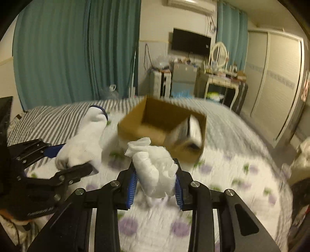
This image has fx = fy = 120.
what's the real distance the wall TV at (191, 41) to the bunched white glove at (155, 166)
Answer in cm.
224.9 centimeters
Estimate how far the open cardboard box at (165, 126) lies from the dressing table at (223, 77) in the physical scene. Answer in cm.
192.4 centimeters
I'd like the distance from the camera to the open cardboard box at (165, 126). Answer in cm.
45.3 centimeters
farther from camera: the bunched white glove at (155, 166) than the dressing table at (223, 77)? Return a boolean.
false
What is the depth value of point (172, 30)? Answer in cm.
151.7 centimeters
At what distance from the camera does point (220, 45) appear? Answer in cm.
158.4 centimeters
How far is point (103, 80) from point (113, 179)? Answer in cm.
213.9 centimeters
